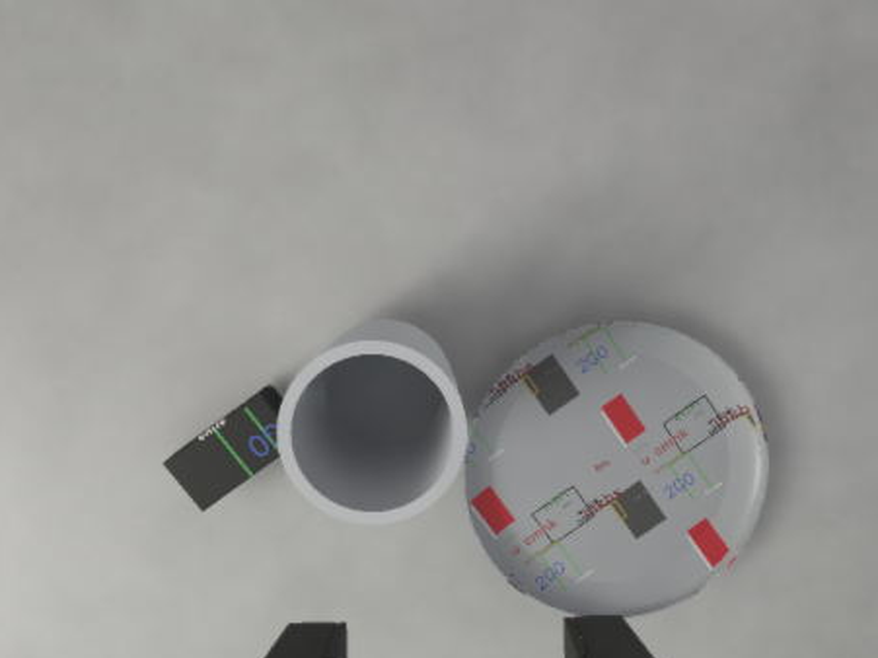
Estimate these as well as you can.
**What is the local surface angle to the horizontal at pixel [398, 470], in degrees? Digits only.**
89

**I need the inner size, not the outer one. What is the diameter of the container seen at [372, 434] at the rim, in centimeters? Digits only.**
5.4

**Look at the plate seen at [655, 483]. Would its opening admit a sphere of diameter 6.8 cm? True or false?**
true

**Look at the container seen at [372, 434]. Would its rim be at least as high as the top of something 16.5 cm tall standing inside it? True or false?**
false

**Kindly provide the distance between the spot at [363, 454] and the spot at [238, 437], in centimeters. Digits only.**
5.2

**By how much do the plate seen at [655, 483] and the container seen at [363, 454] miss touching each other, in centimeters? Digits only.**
1.0

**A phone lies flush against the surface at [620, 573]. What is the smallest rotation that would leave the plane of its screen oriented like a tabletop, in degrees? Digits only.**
1

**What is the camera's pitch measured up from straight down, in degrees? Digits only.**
7

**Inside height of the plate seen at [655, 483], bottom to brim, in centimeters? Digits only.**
0.8

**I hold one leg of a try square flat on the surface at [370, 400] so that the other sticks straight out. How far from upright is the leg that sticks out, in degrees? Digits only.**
0

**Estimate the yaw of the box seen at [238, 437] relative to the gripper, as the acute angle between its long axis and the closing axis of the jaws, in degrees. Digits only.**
35

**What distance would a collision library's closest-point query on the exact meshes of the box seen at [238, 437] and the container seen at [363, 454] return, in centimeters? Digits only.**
0.9

